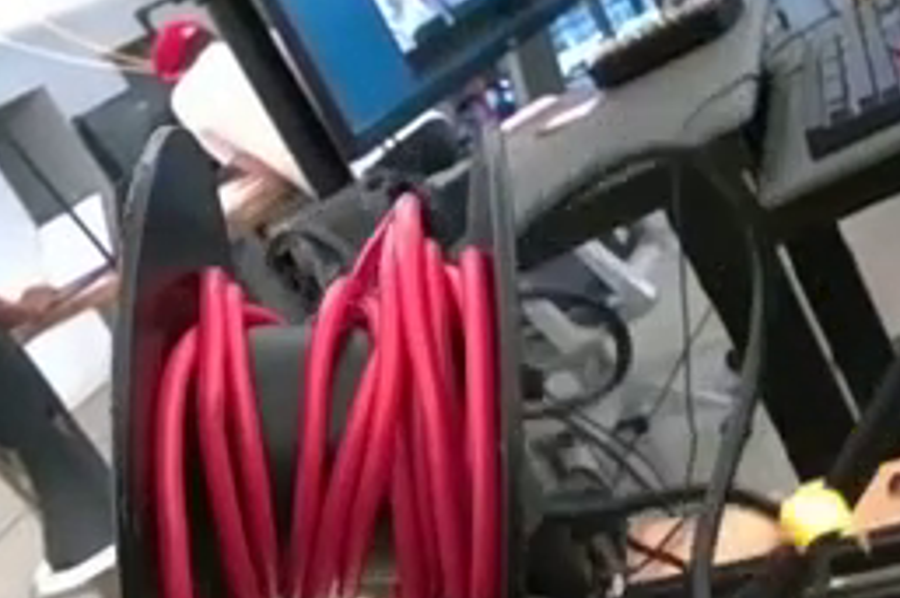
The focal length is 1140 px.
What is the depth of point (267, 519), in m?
0.111
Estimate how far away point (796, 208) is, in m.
1.036
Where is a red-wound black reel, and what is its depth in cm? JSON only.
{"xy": [281, 519], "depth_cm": 11.3}
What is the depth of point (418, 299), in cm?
11.0
